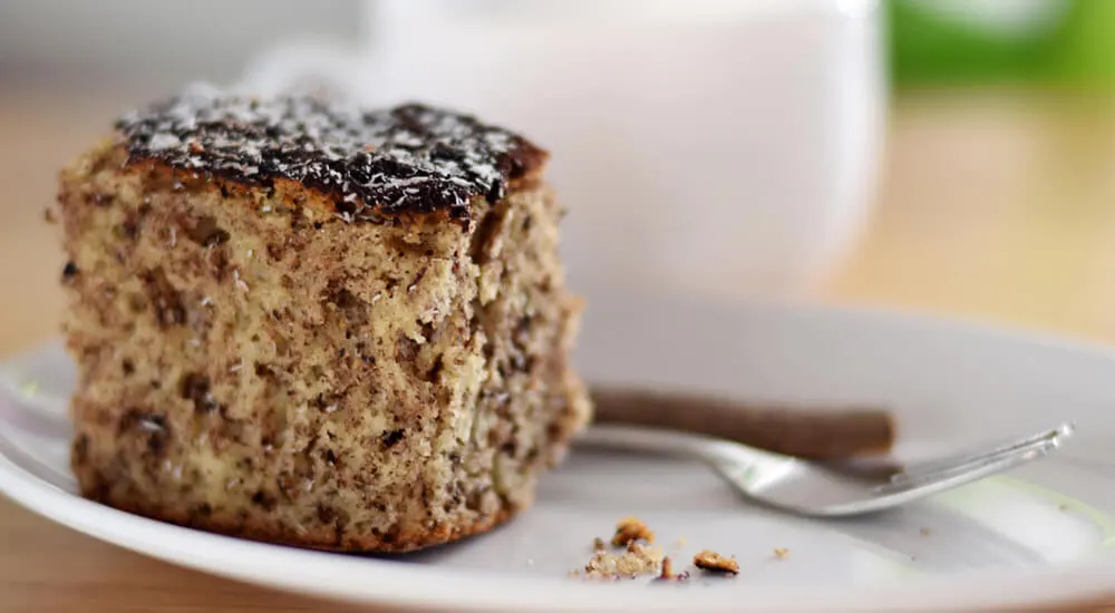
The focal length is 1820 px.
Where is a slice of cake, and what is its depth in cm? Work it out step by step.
Pixel: (317, 321)
Endpoints: (67, 268), (580, 383)
Size in pixels = sqrt((580 - 67)^2 + (383 - 268)^2) = 526 px
True size: about 6.6 cm
Depth = focal length * true size / size in pixels = 1820 * 6.6 / 526 = 22.8 cm
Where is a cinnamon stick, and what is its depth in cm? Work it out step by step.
Pixel: (753, 421)
Endpoints: (594, 401), (893, 439)
Size in pixels = sqrt((893 - 594)^2 + (439 - 401)^2) = 301 px
True size: about 4.5 cm
Depth = focal length * true size / size in pixels = 1820 * 4.5 / 301 = 27.2 cm
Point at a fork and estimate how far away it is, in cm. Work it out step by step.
Pixel: (821, 477)
Endpoints: (580, 444), (1072, 434)
Size in pixels = sqrt((1072 - 580)^2 + (444 - 434)^2) = 492 px
True size: about 6.7 cm
Depth = focal length * true size / size in pixels = 1820 * 6.7 / 492 = 24.8 cm
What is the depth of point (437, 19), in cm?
33.7
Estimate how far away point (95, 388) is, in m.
0.24
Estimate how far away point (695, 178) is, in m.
0.33
